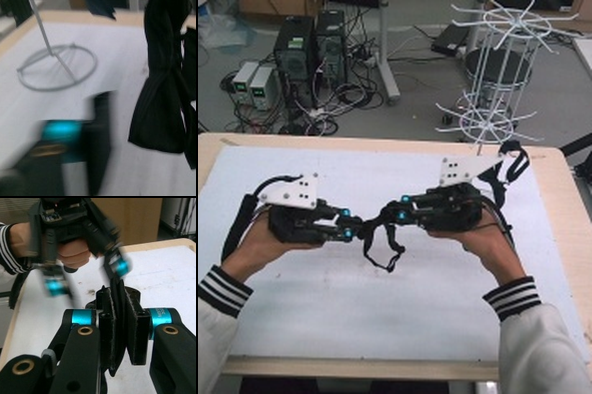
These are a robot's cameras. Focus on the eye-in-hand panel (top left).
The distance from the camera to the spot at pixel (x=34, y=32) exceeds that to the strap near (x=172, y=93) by 46.1cm.
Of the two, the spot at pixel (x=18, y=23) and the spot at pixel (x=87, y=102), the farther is the spot at pixel (x=18, y=23).
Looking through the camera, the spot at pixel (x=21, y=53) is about 49.0cm away.
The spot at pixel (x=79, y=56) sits 45.5cm from the camera.
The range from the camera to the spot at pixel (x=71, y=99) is 36.6cm.
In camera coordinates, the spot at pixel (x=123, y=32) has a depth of 50.2cm.
